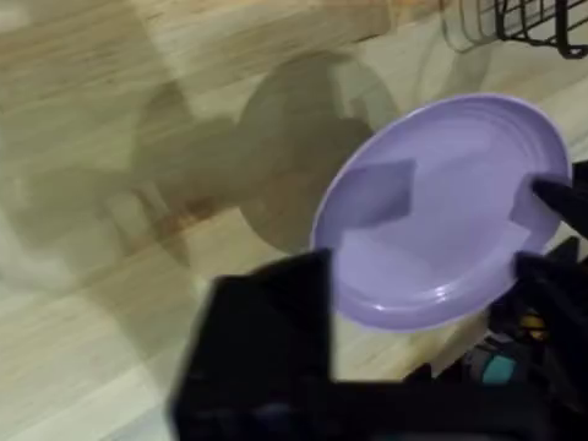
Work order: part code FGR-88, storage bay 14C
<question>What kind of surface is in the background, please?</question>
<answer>It is a light-coloured surface with a wood-grain look.</answer>
<question>Out of pixel (339, 203) and pixel (368, 134), which is closer in?</question>
<answer>Pixel (339, 203)</answer>
<question>Please compute the straight-line distance between the plate at (444, 208) and pixel (368, 134).</question>
<answer>149 mm</answer>
<question>How far away from the viewer does the plate at (444, 208) sit?</question>
<answer>289 mm</answer>
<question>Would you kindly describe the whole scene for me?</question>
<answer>A shiny purple plate is held at a tilt by dark gripper fingers above a light wood-grain surface, with shadows cast beside it. Part of a black wire basket or rack shows at the top right. Some dark, cluttered items, including a teal patch, are at the lower right.</answer>
<question>Which of these is closer to the viewer: pixel (94, 129) or pixel (210, 342)?</question>
<answer>Pixel (210, 342)</answer>
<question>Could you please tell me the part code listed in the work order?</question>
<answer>FGR-88</answer>
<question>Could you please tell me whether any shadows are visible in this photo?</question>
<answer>Yes, there are shadows.</answer>
